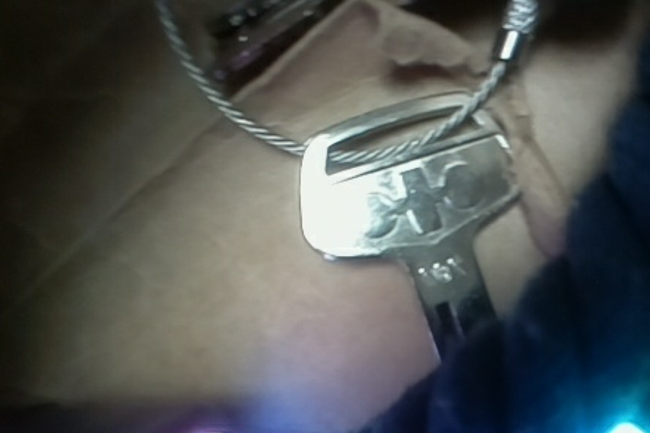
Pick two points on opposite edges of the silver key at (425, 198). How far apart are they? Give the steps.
Real size ≈ 2.4 cm
Edge pixels: (376, 257), (492, 118)
Size in the image = sqrt((492 - 376)^2 + (257 - 118)^2) = 181 px
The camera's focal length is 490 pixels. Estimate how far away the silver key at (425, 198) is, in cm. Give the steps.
Distance from the camera = focal length * real size / size in the image = 490 * 2.4 / 181 = 6.5 cm
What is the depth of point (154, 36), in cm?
6.4
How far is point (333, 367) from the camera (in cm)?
6.7
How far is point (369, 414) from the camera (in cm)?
6.6
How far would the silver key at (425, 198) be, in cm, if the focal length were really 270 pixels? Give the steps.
Distance from the camera = focal length * real size / size in the image = 270 * 2.4 / 181 = 3.6 cm
